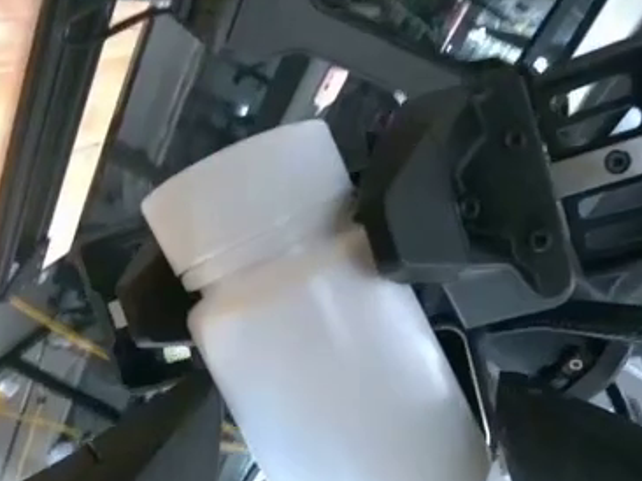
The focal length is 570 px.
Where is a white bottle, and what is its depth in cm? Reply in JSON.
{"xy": [332, 374], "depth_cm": 9.1}
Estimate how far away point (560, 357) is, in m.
0.23
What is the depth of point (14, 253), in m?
0.56
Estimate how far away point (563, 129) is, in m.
0.14
